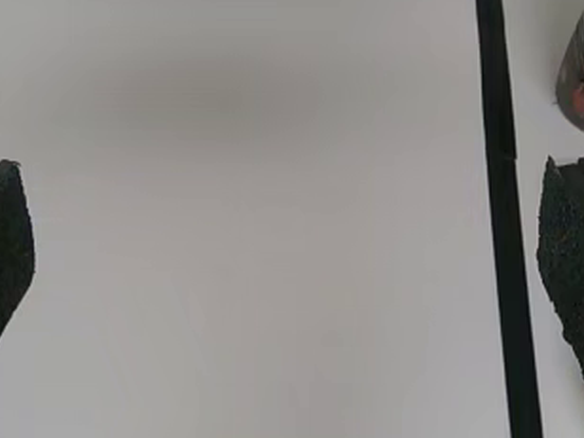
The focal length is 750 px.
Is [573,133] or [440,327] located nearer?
[440,327]

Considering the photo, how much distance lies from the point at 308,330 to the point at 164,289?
88 mm

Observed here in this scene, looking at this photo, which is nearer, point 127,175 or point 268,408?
point 268,408

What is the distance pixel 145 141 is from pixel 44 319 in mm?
122

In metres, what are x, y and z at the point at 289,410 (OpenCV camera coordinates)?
(-0.001, 0.105, 0.426)

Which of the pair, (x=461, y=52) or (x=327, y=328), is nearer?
(x=327, y=328)

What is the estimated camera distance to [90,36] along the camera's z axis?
507 millimetres

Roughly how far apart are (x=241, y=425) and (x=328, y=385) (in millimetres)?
52

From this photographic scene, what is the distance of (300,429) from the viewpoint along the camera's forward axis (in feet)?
1.388

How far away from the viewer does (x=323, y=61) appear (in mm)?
495

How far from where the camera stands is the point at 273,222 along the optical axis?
0.461 meters

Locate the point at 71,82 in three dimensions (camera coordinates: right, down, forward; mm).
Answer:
(-146, -91, 496)

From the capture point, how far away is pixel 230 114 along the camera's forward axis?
48.5 cm

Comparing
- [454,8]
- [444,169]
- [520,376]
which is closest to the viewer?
[520,376]

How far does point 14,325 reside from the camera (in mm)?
446

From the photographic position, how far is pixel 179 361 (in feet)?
1.435

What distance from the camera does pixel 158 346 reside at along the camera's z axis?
44.1 centimetres

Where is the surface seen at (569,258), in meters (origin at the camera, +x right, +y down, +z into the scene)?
(0.038, 0.005, 0.100)

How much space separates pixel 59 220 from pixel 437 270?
23.1cm

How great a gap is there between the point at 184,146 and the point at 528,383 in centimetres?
25.1

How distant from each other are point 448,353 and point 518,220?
9.3cm

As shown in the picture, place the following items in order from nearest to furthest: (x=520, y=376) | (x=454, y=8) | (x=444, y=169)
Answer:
(x=520, y=376) → (x=444, y=169) → (x=454, y=8)

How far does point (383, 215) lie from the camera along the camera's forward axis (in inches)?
18.11
